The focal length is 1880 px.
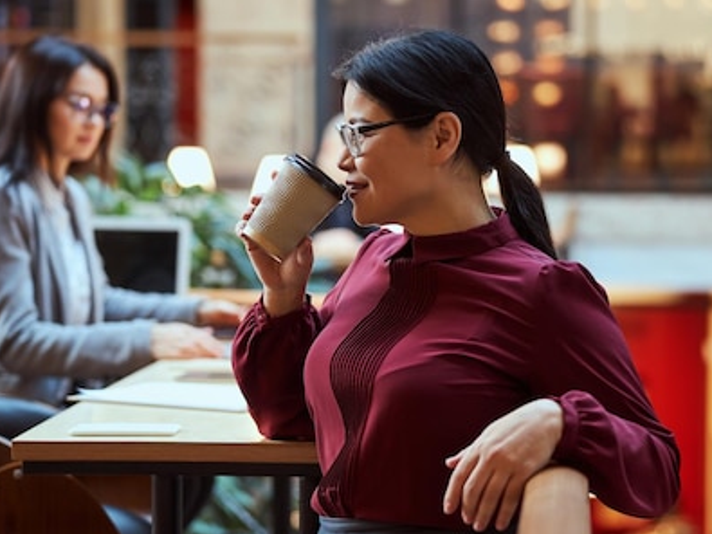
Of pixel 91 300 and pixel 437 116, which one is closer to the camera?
pixel 437 116

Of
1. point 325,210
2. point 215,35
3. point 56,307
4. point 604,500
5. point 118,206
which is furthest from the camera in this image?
point 215,35

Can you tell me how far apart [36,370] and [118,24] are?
15.1 m

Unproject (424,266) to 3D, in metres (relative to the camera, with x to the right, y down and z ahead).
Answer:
(0.08, 0.00, 2.13)

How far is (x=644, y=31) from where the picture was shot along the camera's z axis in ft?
48.0

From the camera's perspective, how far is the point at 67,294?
358cm

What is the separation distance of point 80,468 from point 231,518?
315 centimetres

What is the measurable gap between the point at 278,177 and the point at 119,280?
221 centimetres

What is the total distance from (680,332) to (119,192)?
36.9ft

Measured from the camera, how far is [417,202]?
6.97ft

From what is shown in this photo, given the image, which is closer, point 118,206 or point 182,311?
point 182,311

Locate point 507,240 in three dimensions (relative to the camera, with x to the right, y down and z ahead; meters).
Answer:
(0.17, -0.03, 2.16)

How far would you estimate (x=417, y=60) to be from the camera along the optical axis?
209 cm

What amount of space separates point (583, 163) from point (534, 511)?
12.4 metres

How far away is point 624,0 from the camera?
1466 centimetres

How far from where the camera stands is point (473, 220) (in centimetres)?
215

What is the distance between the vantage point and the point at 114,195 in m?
5.95

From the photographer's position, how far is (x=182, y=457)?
235cm

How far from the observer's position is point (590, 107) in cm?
1415

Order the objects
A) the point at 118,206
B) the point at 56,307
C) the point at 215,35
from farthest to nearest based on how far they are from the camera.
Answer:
the point at 215,35 > the point at 118,206 > the point at 56,307

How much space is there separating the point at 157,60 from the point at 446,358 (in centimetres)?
1275

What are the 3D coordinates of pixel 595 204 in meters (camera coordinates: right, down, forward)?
(1.72, -0.45, 13.45)
